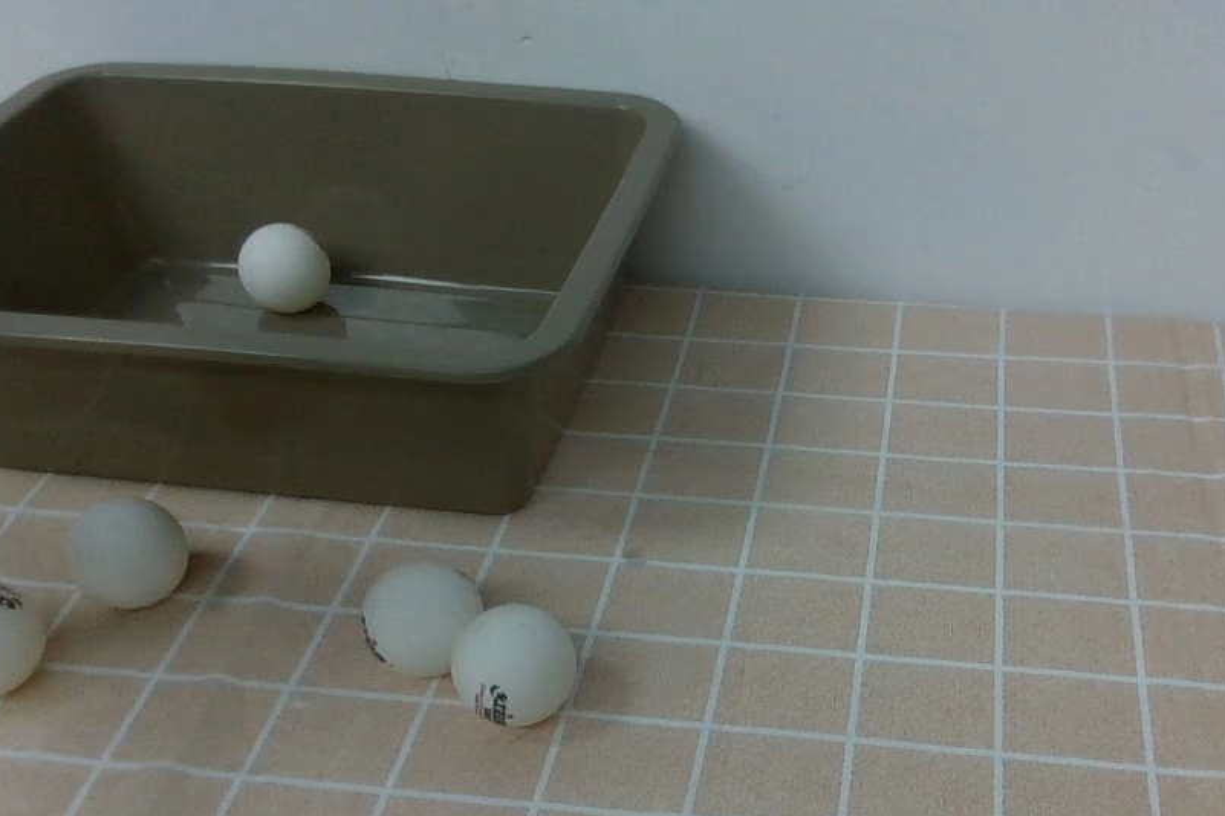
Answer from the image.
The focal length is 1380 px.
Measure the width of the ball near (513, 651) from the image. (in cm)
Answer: 3.8
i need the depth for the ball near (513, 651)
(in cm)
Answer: 44.0
